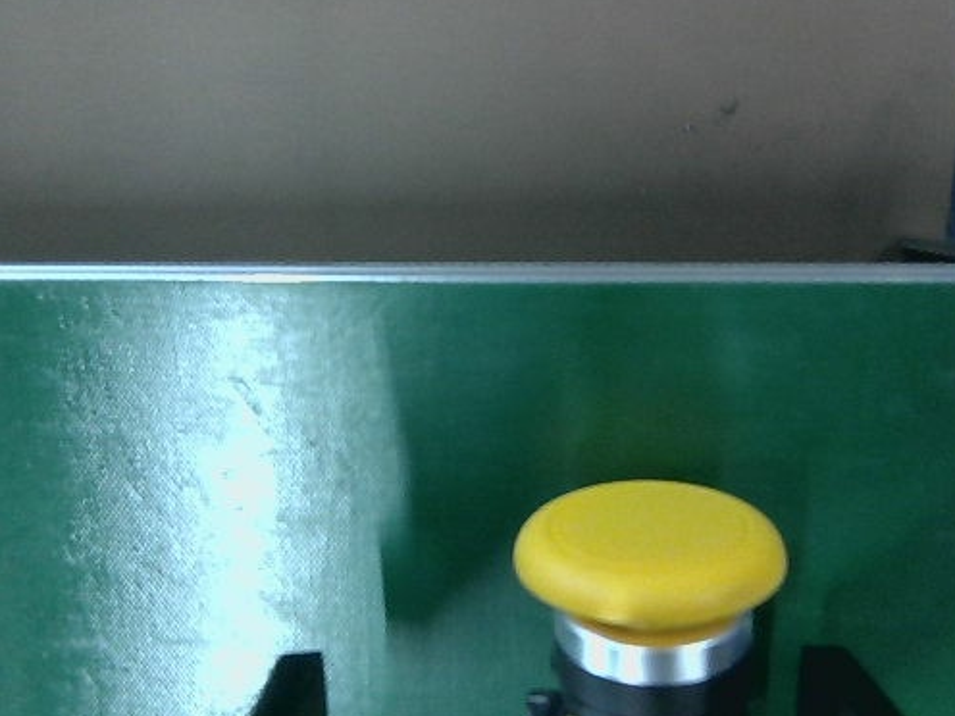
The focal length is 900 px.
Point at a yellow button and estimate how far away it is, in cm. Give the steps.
Position in the image: (632, 555)
Endpoints: (515, 558), (786, 558)
Size in the image = 786 - 515 = 271 px
Actual size ~ 4.1 cm
Distance from the camera = focal length * actual size / size in the image = 900 * 4.1 / 271 = 13.6 cm
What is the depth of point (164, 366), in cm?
16.0
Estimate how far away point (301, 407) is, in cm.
15.8
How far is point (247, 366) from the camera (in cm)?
15.8
